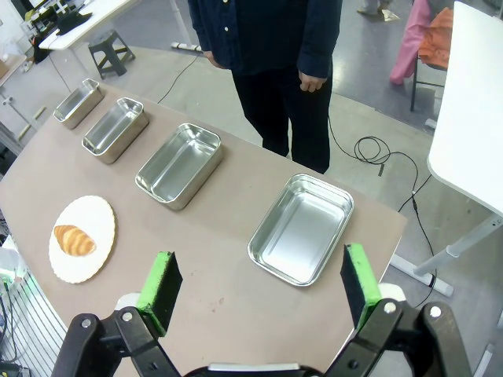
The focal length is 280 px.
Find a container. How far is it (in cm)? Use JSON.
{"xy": [300, 229], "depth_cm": 52.0}
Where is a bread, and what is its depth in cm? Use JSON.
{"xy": [75, 239], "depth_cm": 55.6}
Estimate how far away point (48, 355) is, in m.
0.596
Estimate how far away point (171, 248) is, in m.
0.542
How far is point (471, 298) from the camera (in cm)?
105.2
